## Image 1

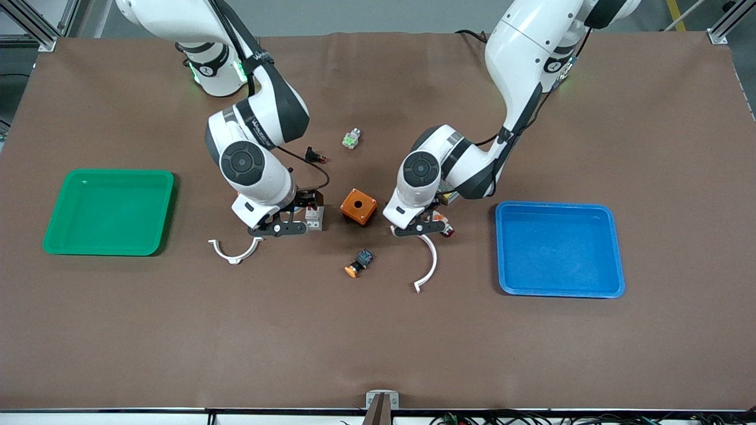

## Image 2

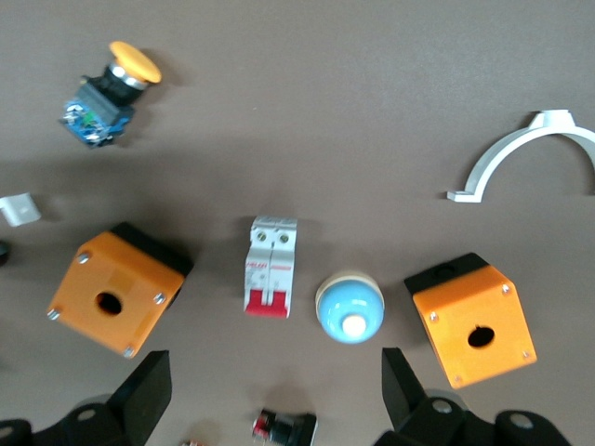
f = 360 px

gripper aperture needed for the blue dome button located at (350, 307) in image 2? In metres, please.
0.061 m

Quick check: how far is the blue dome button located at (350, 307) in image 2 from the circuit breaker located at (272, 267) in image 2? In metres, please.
0.083 m

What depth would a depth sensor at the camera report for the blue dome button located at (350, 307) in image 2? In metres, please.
0.305 m

